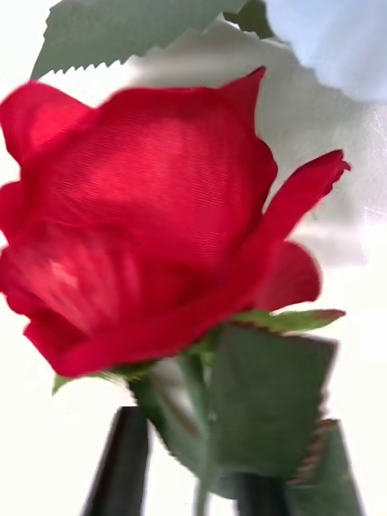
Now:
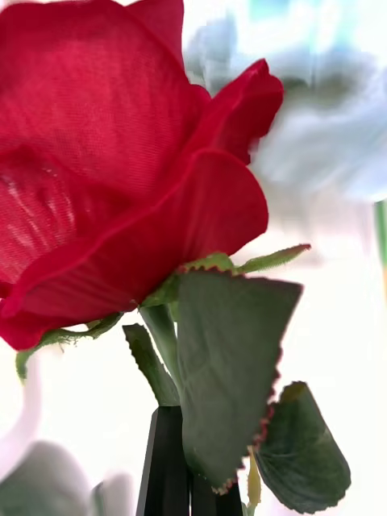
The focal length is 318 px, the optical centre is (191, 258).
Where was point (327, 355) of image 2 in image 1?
[374, 403]
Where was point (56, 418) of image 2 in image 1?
out of view
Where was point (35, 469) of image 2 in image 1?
out of view
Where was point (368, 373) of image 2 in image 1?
out of view
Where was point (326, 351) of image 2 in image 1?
[373, 395]
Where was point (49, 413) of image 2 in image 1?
out of view
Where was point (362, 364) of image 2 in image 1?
out of view
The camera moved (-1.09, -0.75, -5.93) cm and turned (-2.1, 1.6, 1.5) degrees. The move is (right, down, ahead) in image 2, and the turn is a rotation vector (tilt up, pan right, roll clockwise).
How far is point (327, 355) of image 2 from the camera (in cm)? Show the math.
In image 1: (374, 403)
Lens distortion: small
With the camera's turn undone = (374, 403) rotated by (2.1, -1.6, -1.5) degrees = (363, 383)
Shift in x = 363 - 327 = 36 px
Pixels from centre = 363 - 191 = 172 px
Depth = (focal length * move right - pixels from centre * move ahead) / shift = (318 * (-1.09) - 172 * (-5.93)) / 36 = (-346.62 - (-1019.96)) / 36 = 673.34 / 36 = 18.7 cm
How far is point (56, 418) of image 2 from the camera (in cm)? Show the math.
In image 1: out of view, so can't triangulate
Estimated depth ~ 18.6 cm
